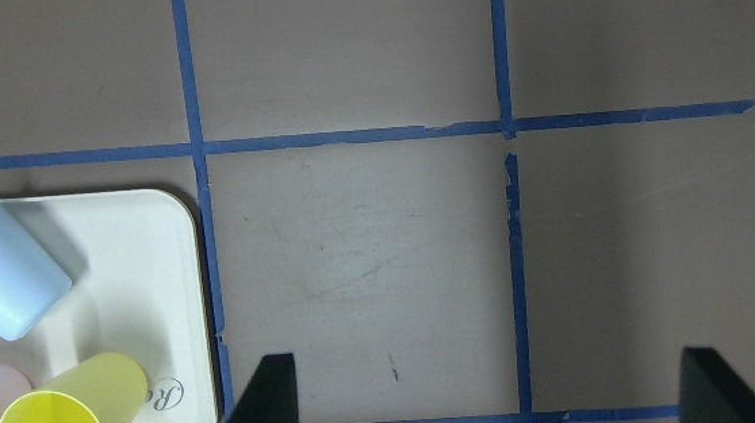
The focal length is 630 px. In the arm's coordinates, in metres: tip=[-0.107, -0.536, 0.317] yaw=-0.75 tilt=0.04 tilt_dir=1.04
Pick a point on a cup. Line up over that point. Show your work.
Cup: pixel (79, 414)
Where the gripper would land: (459, 180)
Gap right in the picture ≈ -0.291 m
Gap up in the picture ≈ -0.170 m
Picture right, in the arm's axes = (cos(yaw), sin(yaw)) = (cos(-0.75), sin(-0.75)) = (0.732, -0.682)
Picture up, in the arm's axes = (-sin(yaw), cos(yaw)) = (0.682, 0.732)
Move = gap right × picture right + gap up × picture up = -0.291 × (0.732, -0.682) + (-0.170) × (0.682, 0.732) = (-0.329, 0.074) m
Goal = tip + move = (-0.107, -0.536) + (-0.329, 0.074) = (-0.436, -0.462) m
Distance to move = √((-0.329)² + 0.074²) = 0.337 m
Lined up already (within 0.02 m)? 0.337 ≥ 0.02, so no
